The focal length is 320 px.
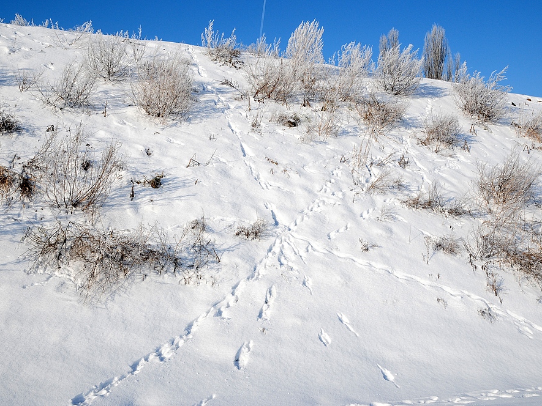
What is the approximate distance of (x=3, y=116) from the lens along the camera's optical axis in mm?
4170

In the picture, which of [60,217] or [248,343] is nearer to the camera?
[248,343]

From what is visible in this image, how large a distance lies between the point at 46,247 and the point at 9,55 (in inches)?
201

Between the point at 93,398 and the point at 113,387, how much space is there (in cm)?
12

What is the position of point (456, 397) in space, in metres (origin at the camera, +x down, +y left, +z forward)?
(1.26, -1.20, 2.02)

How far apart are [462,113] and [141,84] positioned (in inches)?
271

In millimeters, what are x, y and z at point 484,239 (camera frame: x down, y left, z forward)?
(420, -2471, 3591)

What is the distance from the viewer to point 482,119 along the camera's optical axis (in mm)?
7039

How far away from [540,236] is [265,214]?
3415 millimetres

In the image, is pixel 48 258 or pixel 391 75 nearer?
pixel 48 258

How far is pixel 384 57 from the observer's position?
7930mm

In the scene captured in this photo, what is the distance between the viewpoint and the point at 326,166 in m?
4.79

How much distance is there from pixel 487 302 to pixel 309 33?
6359 millimetres

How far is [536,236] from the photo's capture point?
152 inches

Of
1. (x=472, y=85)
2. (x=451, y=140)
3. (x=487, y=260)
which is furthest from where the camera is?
(x=472, y=85)

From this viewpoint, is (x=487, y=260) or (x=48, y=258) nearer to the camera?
(x=48, y=258)

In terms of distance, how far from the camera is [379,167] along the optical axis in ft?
16.2

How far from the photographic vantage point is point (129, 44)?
778cm

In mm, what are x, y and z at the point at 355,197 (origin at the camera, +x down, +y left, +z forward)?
(-71, -1146, 4274)

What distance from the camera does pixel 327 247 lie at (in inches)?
137

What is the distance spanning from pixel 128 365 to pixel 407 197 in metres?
3.80

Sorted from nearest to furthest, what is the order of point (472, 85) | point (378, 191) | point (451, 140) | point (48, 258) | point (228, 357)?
point (228, 357) → point (48, 258) → point (378, 191) → point (451, 140) → point (472, 85)

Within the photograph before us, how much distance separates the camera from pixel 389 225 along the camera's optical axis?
152 inches
